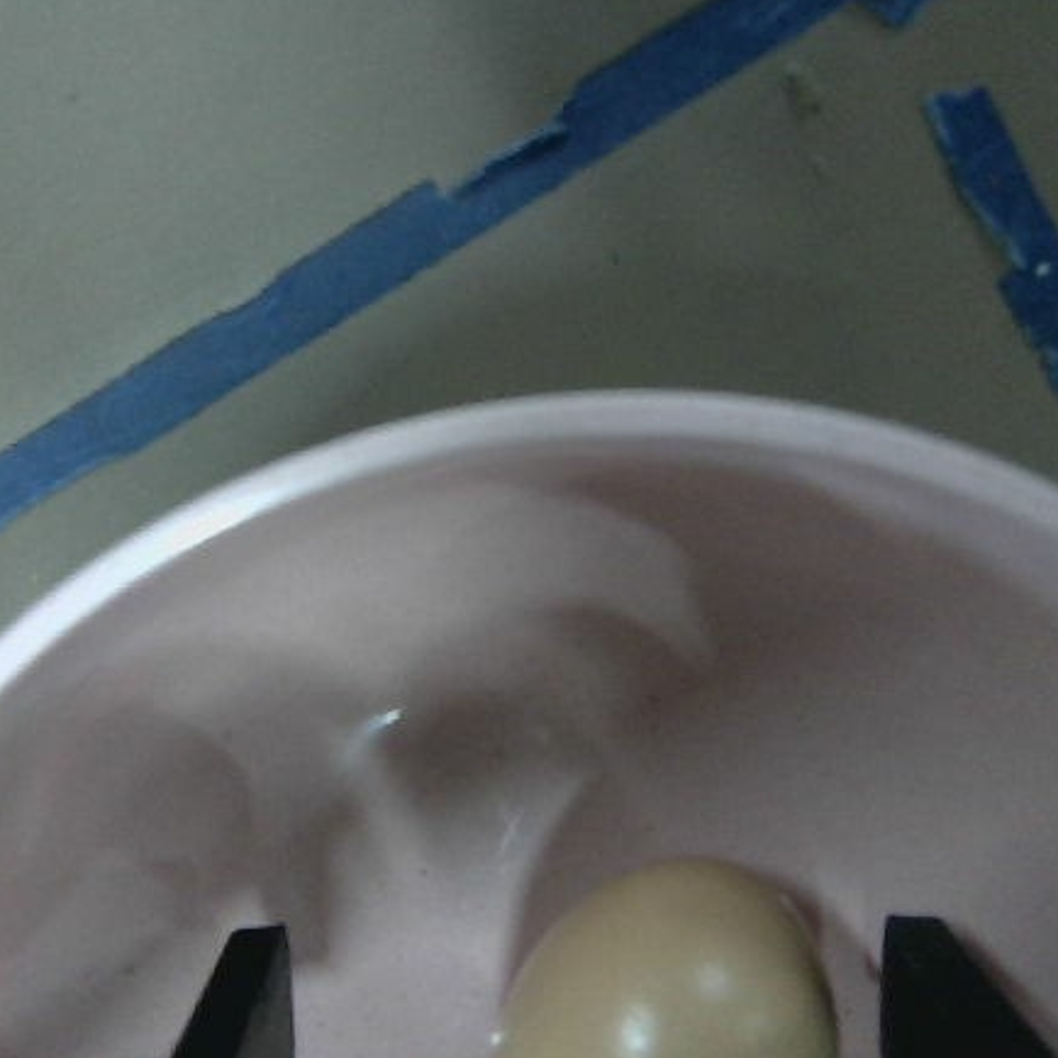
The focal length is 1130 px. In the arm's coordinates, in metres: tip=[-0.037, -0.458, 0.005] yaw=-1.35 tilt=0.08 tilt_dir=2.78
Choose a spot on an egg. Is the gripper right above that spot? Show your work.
Egg: at (666, 1020)
Spot straight below the gripper: (579, 966)
Error right in the image: about 0.011 m
Error up in the image: about 0.000 m
Image right, in the arm's axes = (cos(yaw), sin(yaw)) = (cos(-1.35), sin(-1.35)) = (0.219, -0.976)
Image up, in the arm's axes = (-sin(yaw), cos(yaw)) = (0.976, 0.219)
Move = error right * image right + error up * image up = 0.011 * (0.219, -0.976) + 0.000 * (0.976, 0.219) = (0.002, -0.011) m
Target = tip + move = (-0.037, -0.458) + (0.002, -0.011) = (-0.035, -0.469) m
Length of the move = sqrt(0.002^2 + (-0.011)^2) = 0.011 m
Lined up (within 0.02 m)? 0.011 < 0.02, so yes
